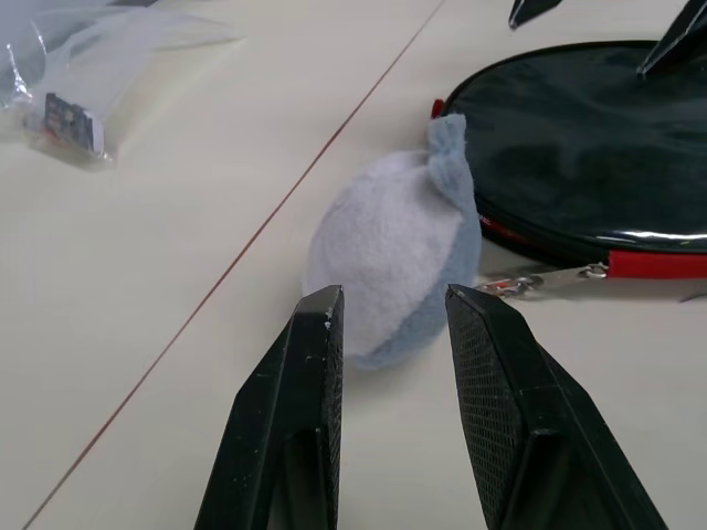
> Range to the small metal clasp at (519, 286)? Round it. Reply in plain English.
Close to 0.19 m.
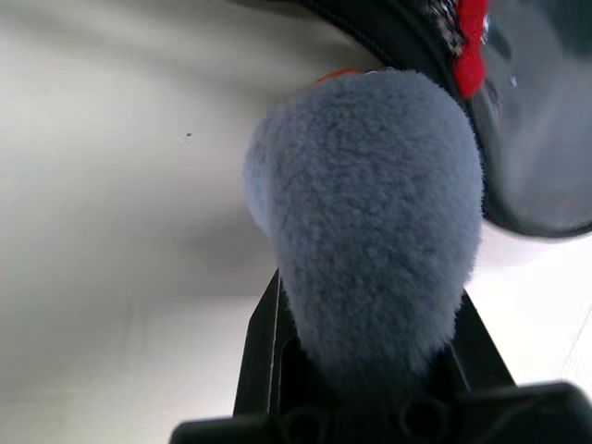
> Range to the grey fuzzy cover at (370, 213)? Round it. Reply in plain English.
Close to 0.05 m.
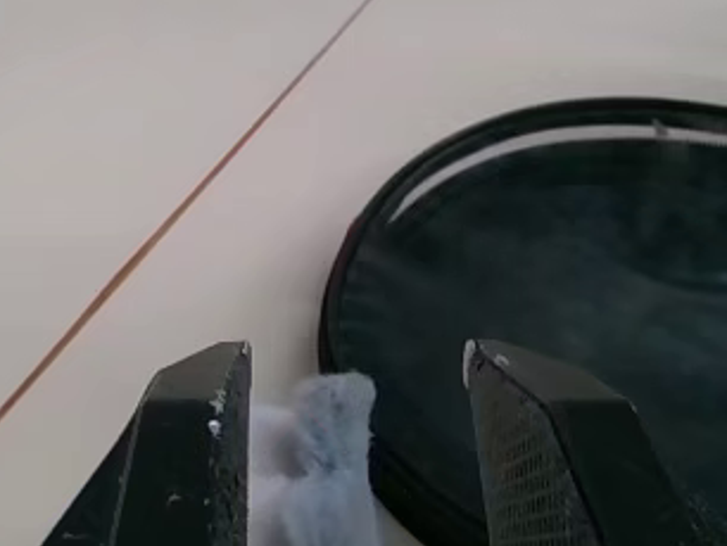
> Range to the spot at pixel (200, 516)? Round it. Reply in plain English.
Close to 0.07 m.
